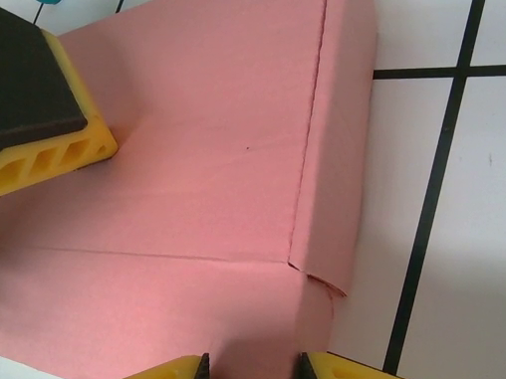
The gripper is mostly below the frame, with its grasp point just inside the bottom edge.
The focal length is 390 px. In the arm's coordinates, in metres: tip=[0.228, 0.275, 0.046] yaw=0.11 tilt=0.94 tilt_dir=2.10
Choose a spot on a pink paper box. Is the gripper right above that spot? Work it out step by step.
Pink paper box: at (205, 241)
Going straight down, the gripper lands at: (255, 376)
Gap right in the picture ≈ -0.013 m
Gap up in the picture ≈ 0.036 m
Picture right, in the arm's axes = (cos(yaw), sin(yaw)) = (cos(0.11), sin(0.11)) = (0.994, 0.110)
Picture up, in the arm's axes = (-sin(yaw), cos(yaw)) = (-0.110, 0.994)
Move = gap right × picture right + gap up × picture up = -0.013 × (0.994, 0.110) + 0.036 × (-0.110, 0.994) = (-0.017, 0.034) m
New position = tip + move = (0.228, 0.275) + (-0.017, 0.034) = (0.211, 0.309) m
Length of the move = √((-0.017)² + 0.034²) = 0.038 m
Lined up (within 0.02 m)? 0.038 ≥ 0.02, so no
